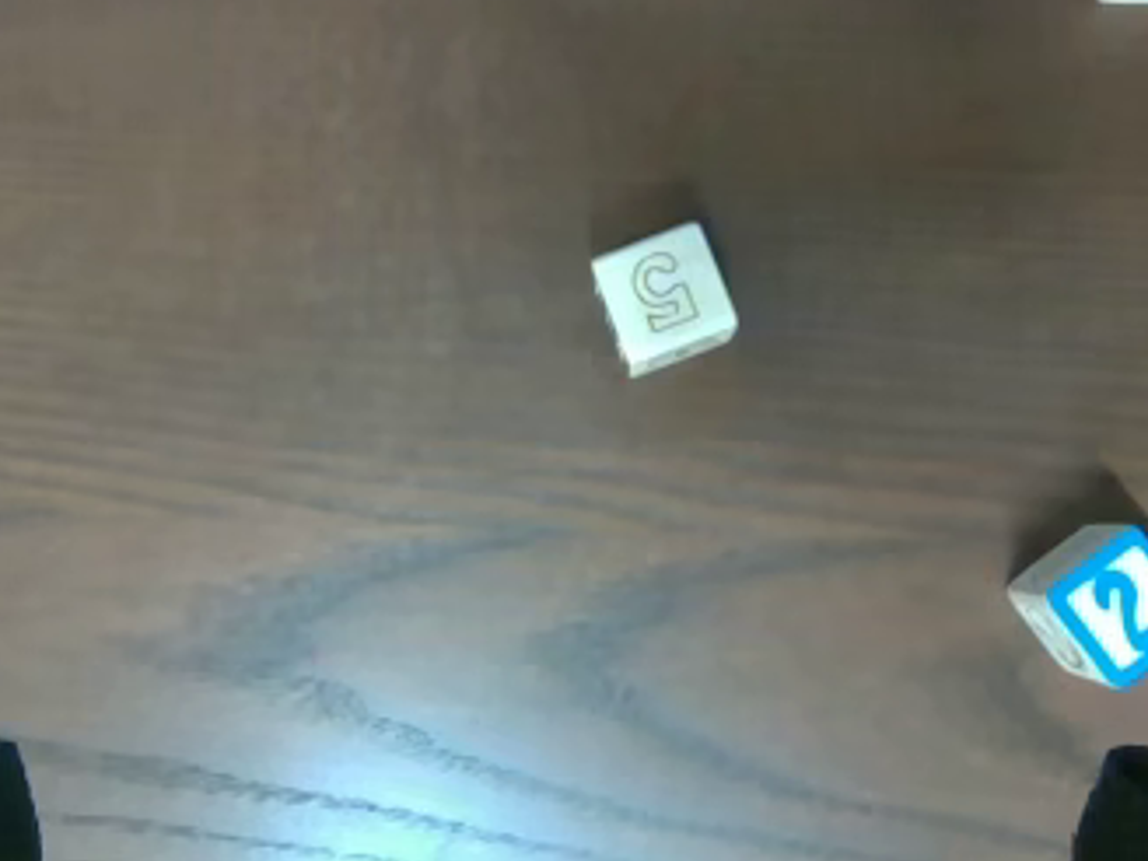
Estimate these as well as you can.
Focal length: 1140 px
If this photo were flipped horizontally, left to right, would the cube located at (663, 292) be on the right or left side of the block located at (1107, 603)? right
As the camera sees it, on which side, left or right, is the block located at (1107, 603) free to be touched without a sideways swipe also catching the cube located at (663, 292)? right
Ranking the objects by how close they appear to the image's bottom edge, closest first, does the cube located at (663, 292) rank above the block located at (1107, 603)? no
